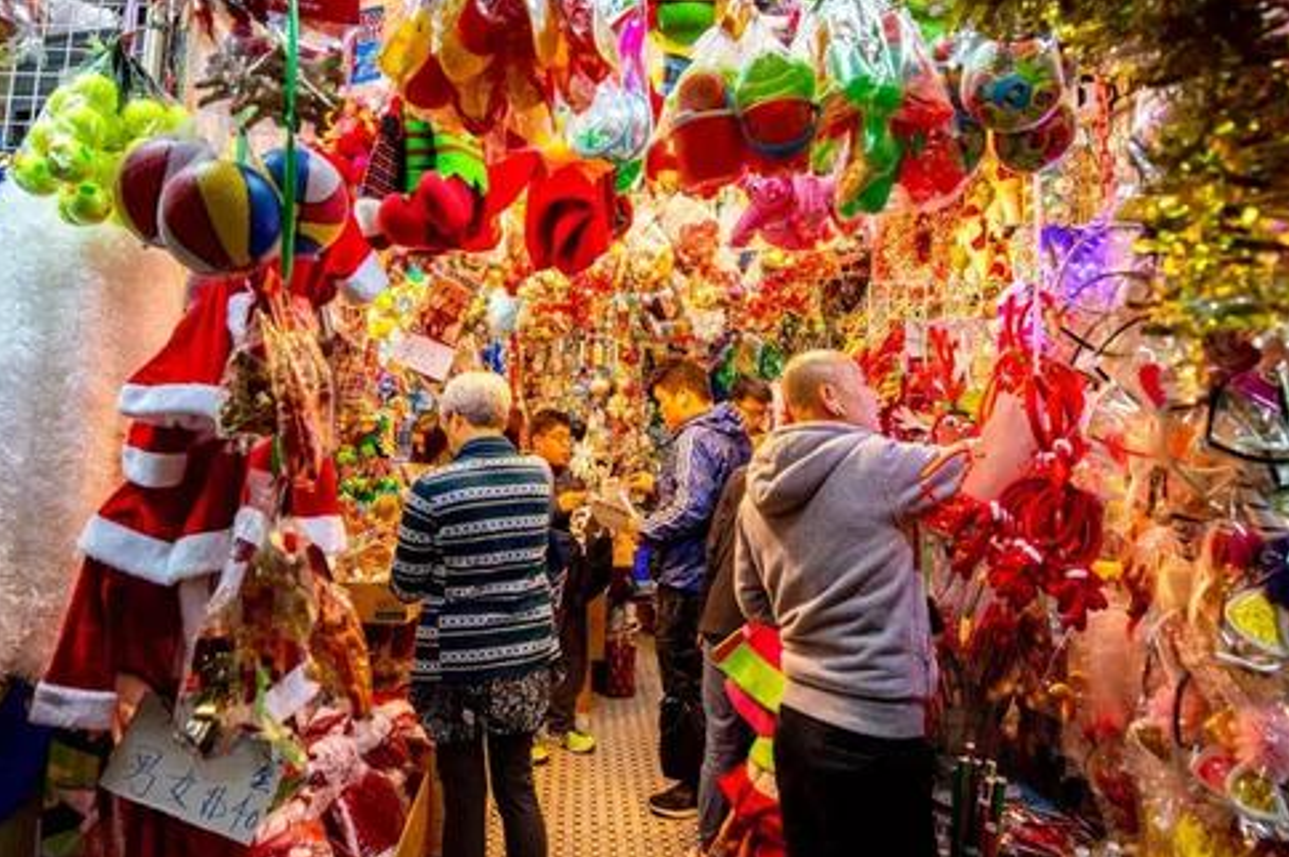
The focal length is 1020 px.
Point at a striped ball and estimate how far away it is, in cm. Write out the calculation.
Location: (219, 216)
Endpoints: (158, 208), (280, 224)
Size in pixels = sqrt((280 - 158)^2 + (224 - 208)^2) = 123 px
True size ≈ 17.2 cm
Depth = focal length * true size / size in pixels = 1020 * 17.2 / 123 = 142.6 cm
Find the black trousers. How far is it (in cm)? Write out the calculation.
Location: (680, 685)
Endpoints: (675, 589), (685, 783)
Size in pixels = sqrt((685 - 675)^2 + (783 - 589)^2) = 194 px
True size ≈ 67.7 cm
Depth = focal length * true size / size in pixels = 1020 * 67.7 / 194 = 355.9 cm
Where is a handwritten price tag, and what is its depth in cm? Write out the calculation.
Location: (193, 778)
Endpoints: (115, 751), (270, 805)
Size in pixels = sqrt((270 - 115)^2 + (805 - 751)^2) = 164 px
True size ≈ 24.8 cm
Depth = focal length * true size / size in pixels = 1020 * 24.8 / 164 = 154.2 cm
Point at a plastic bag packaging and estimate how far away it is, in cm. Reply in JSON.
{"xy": [496, 33], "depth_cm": 169.0}
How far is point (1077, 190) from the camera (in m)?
2.43
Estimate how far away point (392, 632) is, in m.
3.29
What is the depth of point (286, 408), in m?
1.51
